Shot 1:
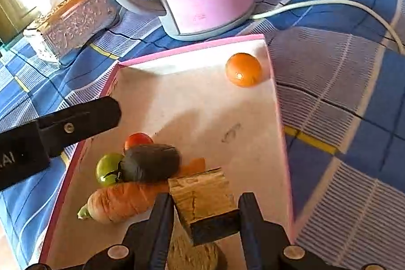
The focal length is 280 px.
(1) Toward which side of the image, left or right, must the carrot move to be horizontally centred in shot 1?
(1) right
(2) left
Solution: (1) right
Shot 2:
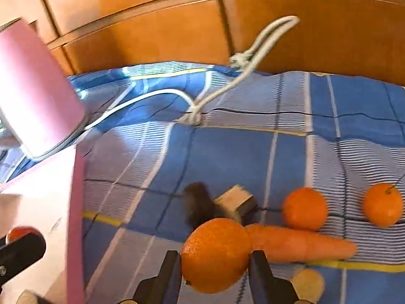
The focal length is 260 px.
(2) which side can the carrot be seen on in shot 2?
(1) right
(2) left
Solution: (1) right
